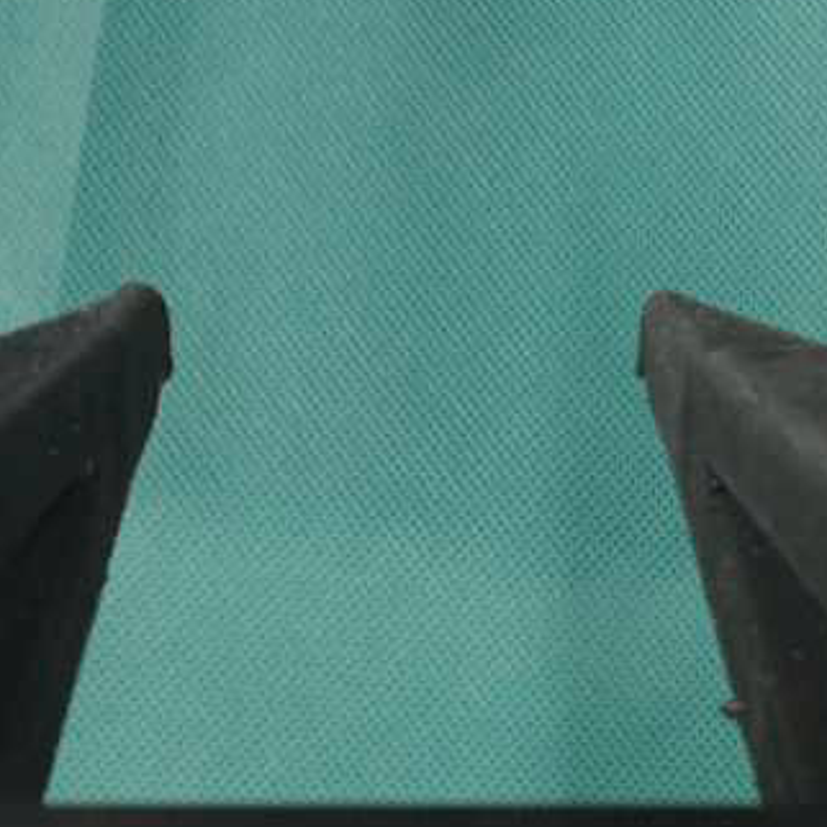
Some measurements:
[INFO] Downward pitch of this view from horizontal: 83 deg
